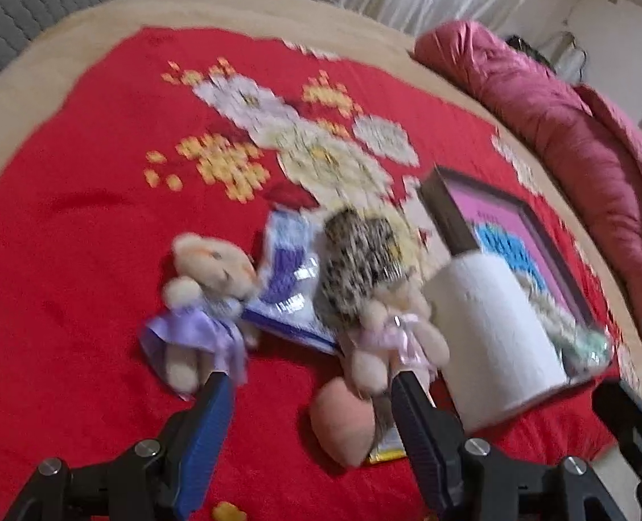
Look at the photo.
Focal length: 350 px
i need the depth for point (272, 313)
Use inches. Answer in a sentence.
Point (272, 313) is at a depth of 8.0 inches.
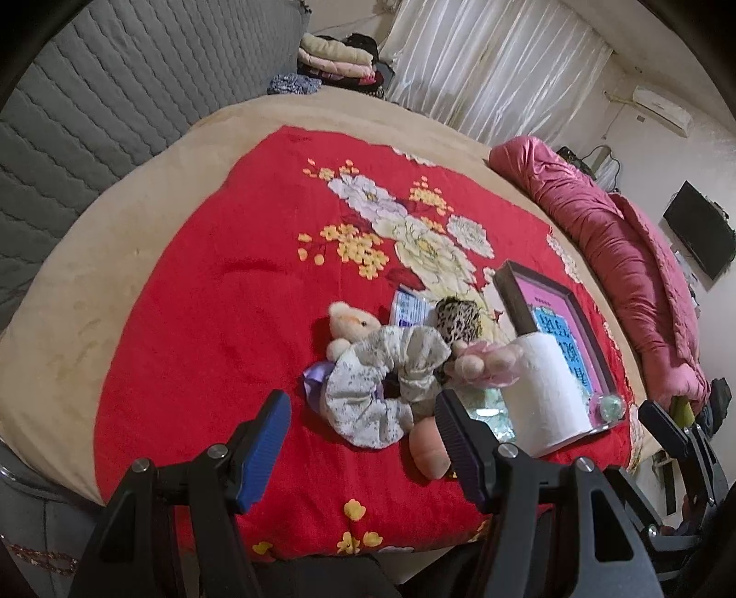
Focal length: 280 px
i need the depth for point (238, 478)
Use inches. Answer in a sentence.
Point (238, 478) is at a depth of 2.6 inches.
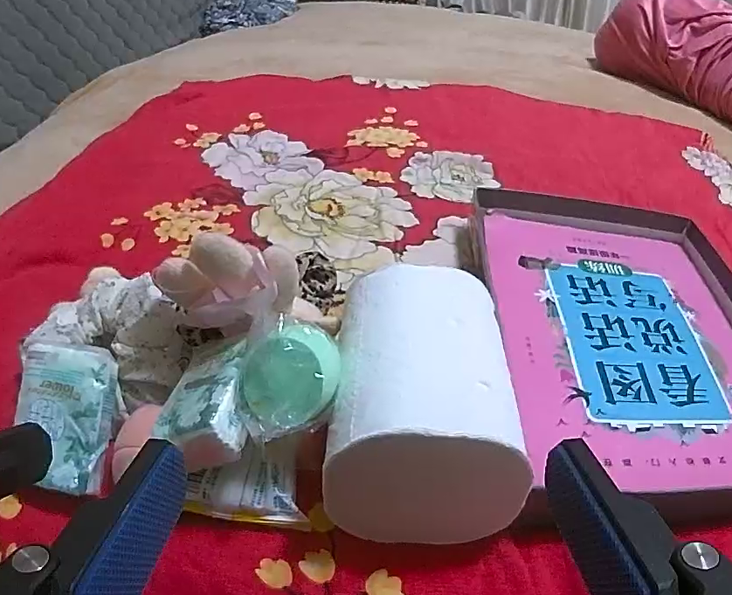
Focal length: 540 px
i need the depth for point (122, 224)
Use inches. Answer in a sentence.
Point (122, 224) is at a depth of 17.9 inches.
